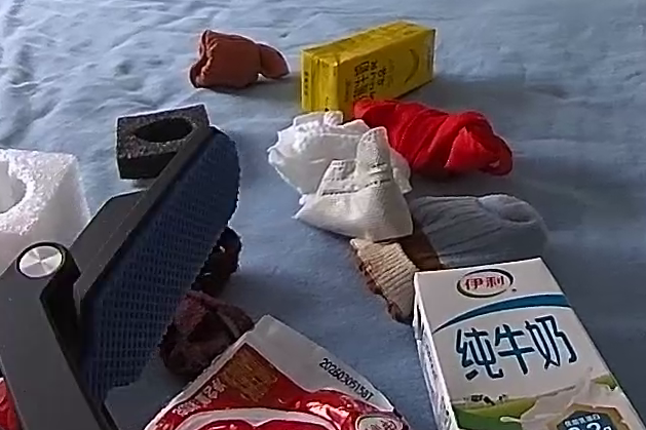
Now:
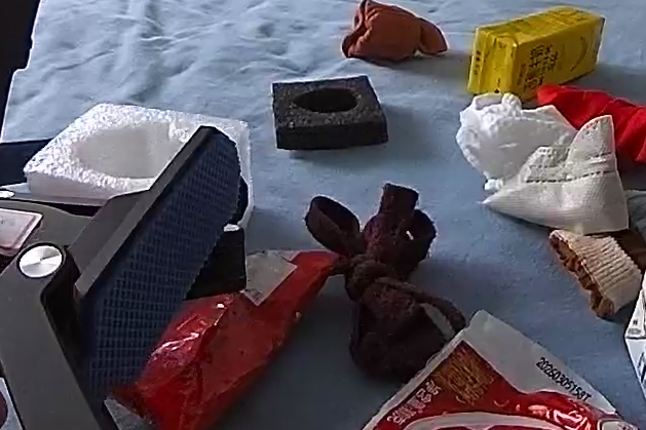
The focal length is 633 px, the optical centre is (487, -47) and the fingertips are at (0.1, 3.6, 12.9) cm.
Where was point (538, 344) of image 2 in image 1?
[322, 346]
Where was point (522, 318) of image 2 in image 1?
[318, 323]
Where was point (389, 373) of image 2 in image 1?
[189, 372]
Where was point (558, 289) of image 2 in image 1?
[359, 296]
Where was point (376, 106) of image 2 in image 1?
[209, 132]
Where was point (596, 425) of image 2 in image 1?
[355, 420]
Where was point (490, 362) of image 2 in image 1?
[273, 363]
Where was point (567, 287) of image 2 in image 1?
[366, 293]
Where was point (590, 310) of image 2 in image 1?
[386, 314]
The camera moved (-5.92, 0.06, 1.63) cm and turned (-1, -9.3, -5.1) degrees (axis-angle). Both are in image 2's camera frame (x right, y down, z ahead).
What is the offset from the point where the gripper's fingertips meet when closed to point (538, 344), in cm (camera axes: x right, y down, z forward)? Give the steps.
Same point in image 1: (322, 346)
Lens distortion: too large to triangulate
Estimated depth ≈ 20.6 cm
Right of the camera ≈ 1.9 cm
Down from the camera ≈ 14.8 cm
From the fingertips = (right, down, depth) - fingertips = (1.9, 14.8, 20.6) - (0.1, 3.6, 12.9) = (1.8, 11.2, 7.7) cm
Between the fingers? no
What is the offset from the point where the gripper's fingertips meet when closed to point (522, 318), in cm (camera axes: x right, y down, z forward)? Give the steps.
Same point in image 1: (318, 323)
Lens distortion: too large to triangulate
Estimated depth ≈ 22.0 cm
Right of the camera ≈ 1.4 cm
Down from the camera ≈ 14.4 cm
From the fingertips = (right, down, depth) - fingertips = (1.4, 14.4, 22.0) - (0.1, 3.6, 12.9) = (1.3, 10.8, 9.1) cm
Between the fingers? no
